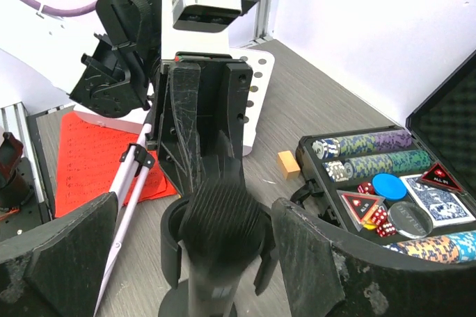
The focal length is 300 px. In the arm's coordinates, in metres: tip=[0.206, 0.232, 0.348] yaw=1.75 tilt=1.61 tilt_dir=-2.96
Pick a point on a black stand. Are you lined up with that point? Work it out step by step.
Black stand: pixel (173, 312)
Where the gripper would land if lowered vertically: (193, 211)
Gap right in the picture ≈ -0.044 m
Gap up in the picture ≈ 0.037 m, ignoring height (the point only appears below the landing spot because of the viewpoint)
Picture right, in the arm's axes = (cos(yaw), sin(yaw)) = (cos(1.75), sin(1.75)) = (-0.178, 0.984)
Picture up, in the arm's axes = (-sin(yaw), cos(yaw)) = (-0.984, -0.178)
Move = gap right · picture right + gap up · picture up = -0.044 · (-0.178, 0.984) + 0.037 · (-0.984, -0.178) = (-0.029, -0.050) m
Target = tip + move = (0.206, 0.232) + (-0.029, -0.050) = (0.177, 0.182) m
Distance to move = √((-0.029)² + (-0.050)²) = 0.058 m
Lined up (within 0.02 m)? 0.058 ≥ 0.02, so no
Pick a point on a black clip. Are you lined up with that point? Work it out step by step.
Black clip: pixel (144, 159)
Where the gripper would land if lowered vertically: (193, 211)
Gap right in the picture ≈ -0.104 m
Gap up in the picture ≈ 0.273 m
Picture right, in the arm's axes = (cos(yaw), sin(yaw)) = (cos(1.75), sin(1.75)) = (-0.178, 0.984)
Picture up, in the arm's axes = (-sin(yaw), cos(yaw)) = (-0.984, -0.178)
Move = gap right · picture right + gap up · picture up = -0.104 · (-0.178, 0.984) + 0.273 · (-0.984, -0.178) = (-0.250, -0.151) m
Target = tip + move = (0.206, 0.232) + (-0.250, -0.151) = (-0.044, 0.081) m
Distance to move = √((-0.250)² + (-0.151)²) = 0.292 m
Lined up (within 0.02 m)? 0.292 ≥ 0.02, so no
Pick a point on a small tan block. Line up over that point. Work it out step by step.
Small tan block: pixel (288, 165)
Where the gripper would land if lowered vertically: (193, 211)
Gap right in the picture ≈ 0.156 m
Gap up in the picture ≈ 0.288 m
Picture right, in the arm's axes = (cos(yaw), sin(yaw)) = (cos(1.75), sin(1.75)) = (-0.178, 0.984)
Picture up, in the arm's axes = (-sin(yaw), cos(yaw)) = (-0.984, -0.178)
Move = gap right · picture right + gap up · picture up = 0.156 · (-0.178, 0.984) + 0.288 · (-0.984, -0.178) = (-0.311, 0.102) m
Target = tip + move = (0.206, 0.232) + (-0.311, 0.102) = (-0.105, 0.334) m
Distance to move = √((-0.311)² + 0.102²) = 0.327 m
Already lined up (within 0.02 m)? 0.327 ≥ 0.02, so no
